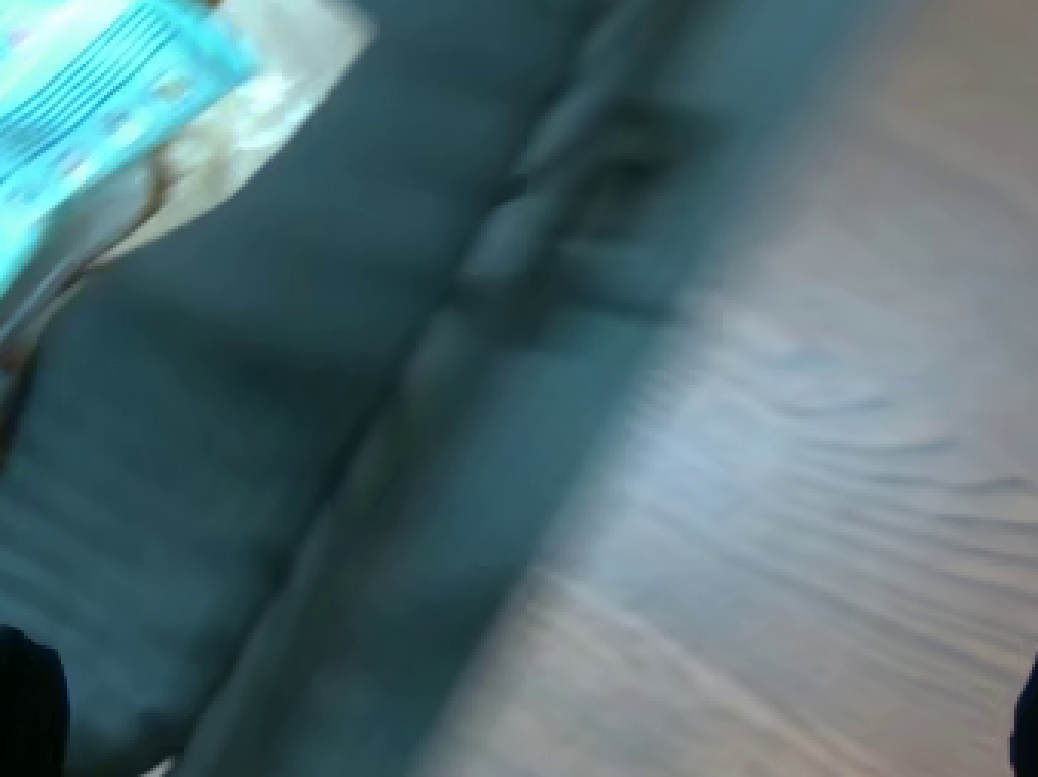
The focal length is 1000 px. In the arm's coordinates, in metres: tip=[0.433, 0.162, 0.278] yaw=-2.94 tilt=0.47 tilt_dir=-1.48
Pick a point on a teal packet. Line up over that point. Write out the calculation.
Teal packet: pixel (68, 59)
Spot straight below the gripper: (487, 429)
Error right in the picture ≈ -0.133 m
Error up in the picture ≈ 0.121 m
Picture right, in the arm's axes = (cos(yaw), sin(yaw)) = (cos(-2.94), sin(-2.94)) = (-0.980, -0.200)
Picture up, in the arm's axes = (-sin(yaw), cos(yaw)) = (0.200, -0.980)
Move = error right · picture right + error up · picture up = -0.133 · (-0.980, -0.200) + 0.121 · (0.200, -0.980) = (0.155, -0.092) m
Target = tip + move = (0.433, 0.162) + (0.155, -0.092) = (0.588, 0.070) m
Length of the move = √(0.155² + (-0.092)²) = 0.180 m
Lined up before the move (within 0.02 m)? 0.180 ≥ 0.02, so no
